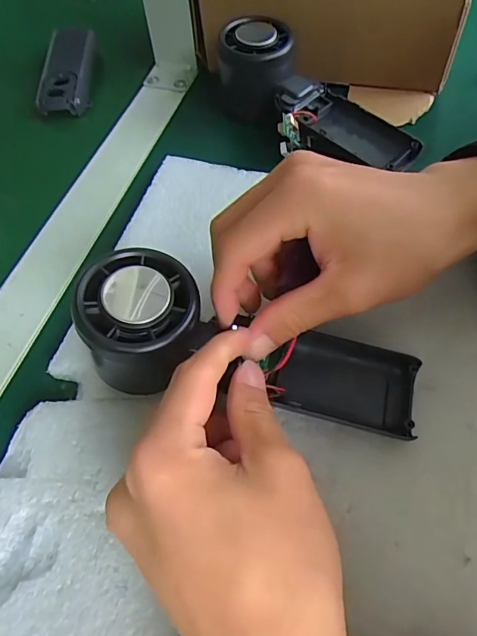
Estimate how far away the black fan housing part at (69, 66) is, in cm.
40.1
